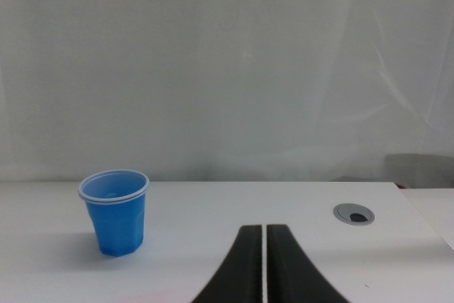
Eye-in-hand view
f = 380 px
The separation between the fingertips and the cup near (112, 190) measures 37cm.
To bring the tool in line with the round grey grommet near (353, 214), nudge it right.
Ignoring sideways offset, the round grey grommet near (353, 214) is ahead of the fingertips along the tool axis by 38cm.
